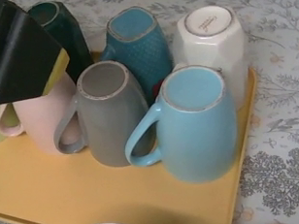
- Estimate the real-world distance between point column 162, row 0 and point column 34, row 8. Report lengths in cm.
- That's roughly 23.1 cm.
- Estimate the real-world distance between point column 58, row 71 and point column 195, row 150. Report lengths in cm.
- That's roughly 16.2 cm.
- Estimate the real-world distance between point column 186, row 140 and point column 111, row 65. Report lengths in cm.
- That's roughly 10.9 cm.
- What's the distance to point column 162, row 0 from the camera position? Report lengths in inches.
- The camera is 24.3 in from point column 162, row 0.
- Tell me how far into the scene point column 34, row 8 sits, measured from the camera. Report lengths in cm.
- I'd say 45.2 cm.
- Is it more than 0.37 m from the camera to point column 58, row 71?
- no
